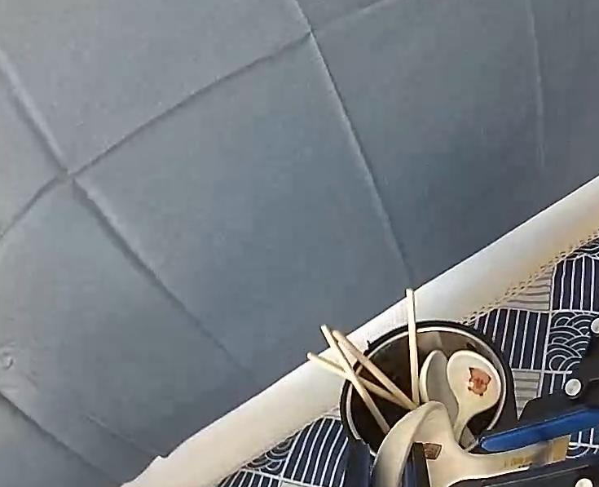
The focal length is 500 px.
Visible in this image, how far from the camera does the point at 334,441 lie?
45.4cm

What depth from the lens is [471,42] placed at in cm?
41.0

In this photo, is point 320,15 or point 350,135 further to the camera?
point 350,135

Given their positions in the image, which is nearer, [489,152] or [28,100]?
[28,100]

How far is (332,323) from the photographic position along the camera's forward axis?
1.703 feet

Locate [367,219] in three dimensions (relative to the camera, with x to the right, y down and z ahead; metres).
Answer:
(0.063, -0.023, 0.468)

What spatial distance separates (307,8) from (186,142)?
5.32 inches

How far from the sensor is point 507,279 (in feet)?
1.73

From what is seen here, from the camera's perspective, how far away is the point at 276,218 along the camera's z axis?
433 millimetres

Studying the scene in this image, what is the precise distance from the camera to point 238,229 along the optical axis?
425 mm

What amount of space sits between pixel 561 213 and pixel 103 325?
52.6cm

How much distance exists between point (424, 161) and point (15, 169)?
352 mm

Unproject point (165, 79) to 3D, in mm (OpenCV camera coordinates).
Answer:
(-100, -121, 346)

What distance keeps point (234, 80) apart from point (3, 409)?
14.42 inches

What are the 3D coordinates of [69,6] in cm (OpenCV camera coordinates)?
(-16.3, -16.9, 29.6)

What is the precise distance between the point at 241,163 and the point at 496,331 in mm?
296

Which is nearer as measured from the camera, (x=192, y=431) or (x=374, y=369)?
(x=374, y=369)

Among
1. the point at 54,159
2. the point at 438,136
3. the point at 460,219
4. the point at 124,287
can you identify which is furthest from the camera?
the point at 460,219

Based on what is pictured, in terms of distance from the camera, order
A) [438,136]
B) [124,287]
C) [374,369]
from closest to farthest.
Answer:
[374,369] < [124,287] < [438,136]

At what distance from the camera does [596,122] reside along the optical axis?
51.2 centimetres

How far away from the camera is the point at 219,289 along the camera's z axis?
0.45 meters

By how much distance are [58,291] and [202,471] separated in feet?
0.83

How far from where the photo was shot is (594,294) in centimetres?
44.8
